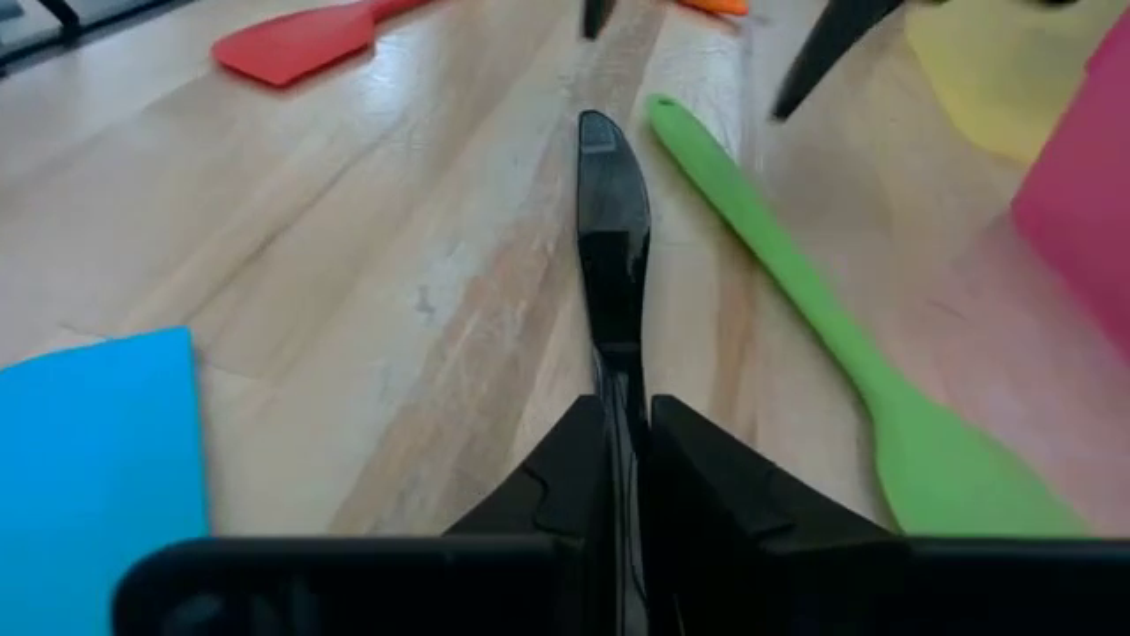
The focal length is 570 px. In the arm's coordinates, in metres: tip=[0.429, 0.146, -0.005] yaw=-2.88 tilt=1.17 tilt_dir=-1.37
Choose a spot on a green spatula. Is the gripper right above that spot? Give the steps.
Green spatula: pixel (777, 265)
Going straight down, the gripper lands at: (623, 418)
Gap right in the image: about 0.040 m
Gap up in the image: about 0.045 m
Image right, in the arm's axes = (cos(yaw), sin(yaw)) = (cos(-2.88), sin(-2.88)) = (-0.966, -0.259)
Image up, in the arm's axes = (-sin(yaw), cos(yaw)) = (0.259, -0.966)
Move = gap right * image right + gap up * image up = 0.040 * (-0.966, -0.259) + 0.045 * (0.259, -0.966) = (-0.027, -0.054) m
New position = tip + move = (0.429, 0.146) + (-0.027, -0.054) = (0.402, 0.092) m
Distance to move = sqrt((-0.027)^2 + (-0.054)^2) = 0.060 m
Lined up (within 0.02 m)? 0.060 >= 0.02, so no
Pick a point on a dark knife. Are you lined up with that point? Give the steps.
Dark knife: pixel (610, 196)
Going straight down, the gripper lands at: (623, 418)
Gap right in the image: about -0.001 m
Gap up in the image: about 0.065 m
Image right, in the arm's axes = (cos(yaw), sin(yaw)) = (cos(-2.88), sin(-2.88)) = (-0.966, -0.259)
Image up, in the arm's axes = (-sin(yaw), cos(yaw)) = (0.259, -0.966)
Move = gap right * image right + gap up * image up = -0.001 * (-0.966, -0.259) + 0.065 * (0.259, -0.966) = (0.018, -0.063) m
New position = tip + move = (0.429, 0.146) + (0.018, -0.063) = (0.447, 0.083) m
Distance to move = sqrt(0.018^2 + (-0.063)^2) = 0.066 m
Lined up (within 0.02 m)? 0.066 >= 0.02, so no
